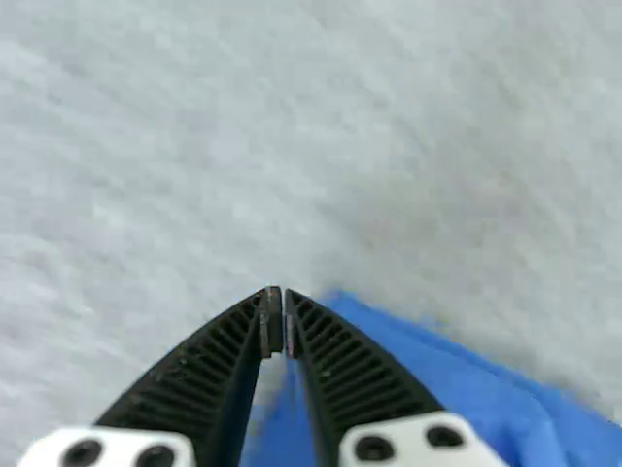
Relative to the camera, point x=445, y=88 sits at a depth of 19.1 centimeters.
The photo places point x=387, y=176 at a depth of 19.1 centimeters.
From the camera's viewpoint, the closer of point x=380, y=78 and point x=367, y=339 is point x=367, y=339.
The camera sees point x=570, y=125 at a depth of 20.6 centimeters.
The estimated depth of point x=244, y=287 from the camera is 18.9 centimeters.
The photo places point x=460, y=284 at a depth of 20.7 centimeters.
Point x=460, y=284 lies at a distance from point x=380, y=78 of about 10.0 centimeters.
